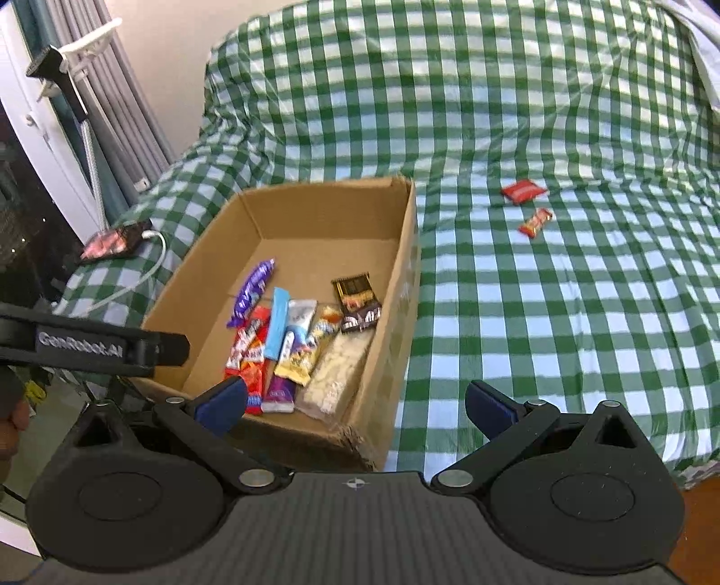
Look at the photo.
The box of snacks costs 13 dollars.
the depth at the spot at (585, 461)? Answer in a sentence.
It's roughly 53 mm from the lens.
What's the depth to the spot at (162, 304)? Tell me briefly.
About 367 mm from the camera.
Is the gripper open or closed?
It is open.
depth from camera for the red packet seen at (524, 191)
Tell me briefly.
534 mm.
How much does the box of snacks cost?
13 dollars
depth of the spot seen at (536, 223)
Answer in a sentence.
That's 479 mm.
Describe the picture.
A black gripper faces an open cardboard box of wrapped snacks on a checked cloth, with two more small wrapped items lying on the cloth to the right.
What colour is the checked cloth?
The checked cloth is green and white.
